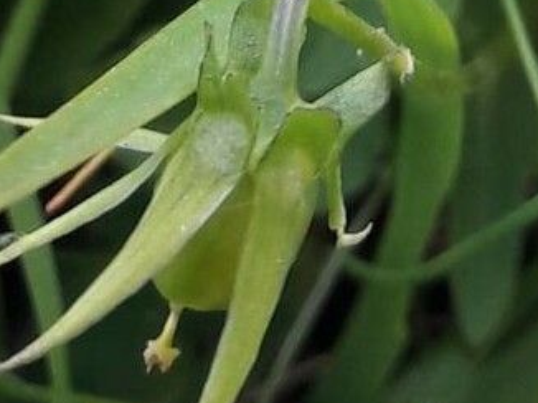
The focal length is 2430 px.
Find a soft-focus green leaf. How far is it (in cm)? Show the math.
Location: (487, 203)
Edges: (477, 346), (504, 75)
Span in pixels = √((504 − 477)² + (346 − 75)²) = 272 px
Physical span ≈ 1.2 cm
Depth = focal length × physical span / span in pixels = 2430 × 1.2 / 272 = 10.7 cm
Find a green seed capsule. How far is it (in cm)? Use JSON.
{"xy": [210, 258], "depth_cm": 7.3}
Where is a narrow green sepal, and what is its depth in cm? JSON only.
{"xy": [258, 276], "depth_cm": 7.1}
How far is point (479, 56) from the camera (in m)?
0.105
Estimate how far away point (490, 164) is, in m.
0.105
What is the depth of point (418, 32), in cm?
8.6
